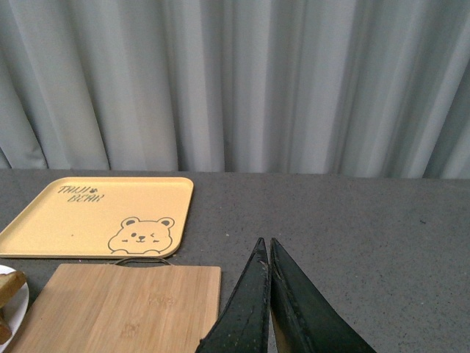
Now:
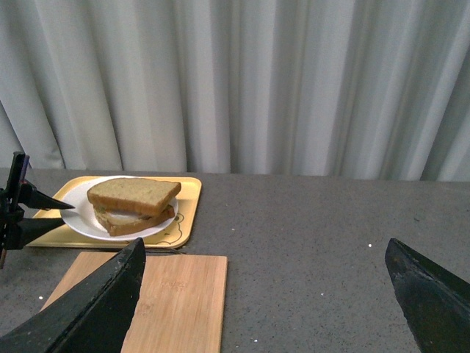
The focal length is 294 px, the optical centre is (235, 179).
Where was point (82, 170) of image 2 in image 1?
[66, 170]
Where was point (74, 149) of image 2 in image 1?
[57, 148]
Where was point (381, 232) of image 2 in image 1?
[386, 236]
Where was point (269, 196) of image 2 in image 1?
[265, 197]
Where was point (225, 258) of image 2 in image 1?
[218, 269]
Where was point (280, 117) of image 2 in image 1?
[277, 112]
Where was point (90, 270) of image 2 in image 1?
[70, 284]
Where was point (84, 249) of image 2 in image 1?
[64, 260]
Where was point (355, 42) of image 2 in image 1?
[357, 31]
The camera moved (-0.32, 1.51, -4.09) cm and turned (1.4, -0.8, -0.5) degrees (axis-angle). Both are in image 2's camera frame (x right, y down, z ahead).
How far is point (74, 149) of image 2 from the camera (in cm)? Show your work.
In image 1: (57, 148)
Lens distortion: small
Corrected for the turn = (57, 148) rotated by (-1.4, 0.8, 0.5) degrees = (63, 154)
Disparity in x = 63 - 74 = -11 px
Pixels from centre = 63 - 235 = -172 px
Depth = (focal length · move right - pixels from centre · move ahead) / disparity = (294 · (-0.32) - (-172) · (-4.09)) / (-11) = (-94.08 - 703.48) / (-11) = -797.56 / (-11) = 72.5 cm
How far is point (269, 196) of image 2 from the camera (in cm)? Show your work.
In image 1: (265, 197)
Lens distortion: small
Corrected for the turn = (265, 197) rotated by (-1.4, 0.8, 0.5) degrees = (269, 205)
Disparity in y = 205 - 196 = 9 px, too small to triangulate
Depth by eye ≈ 64.4 cm
